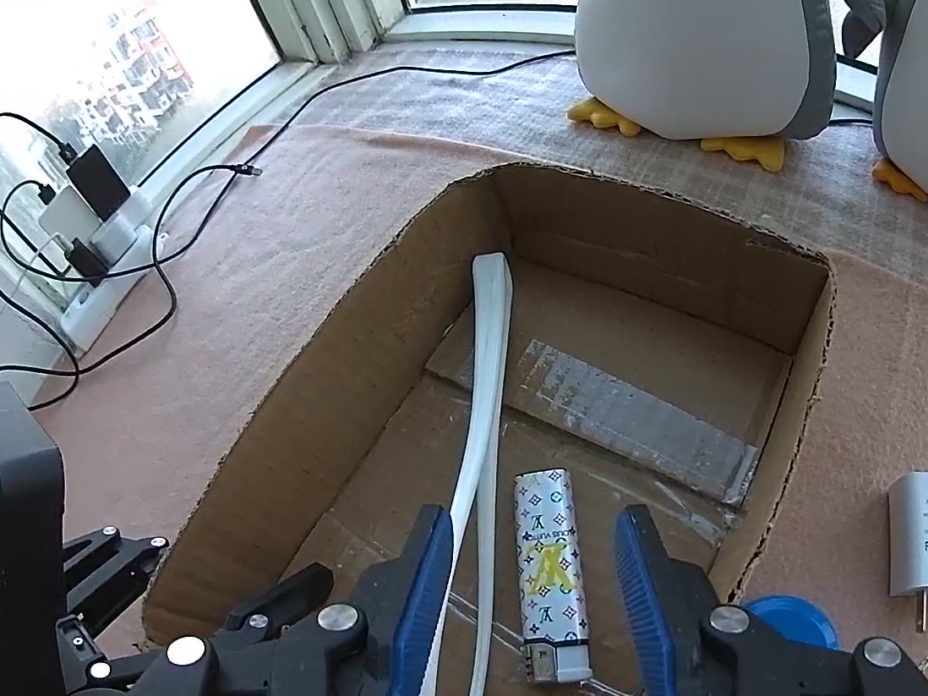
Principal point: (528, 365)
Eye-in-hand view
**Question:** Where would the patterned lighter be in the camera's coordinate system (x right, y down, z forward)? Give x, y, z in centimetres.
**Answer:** (0.8, 8.4, 16.5)

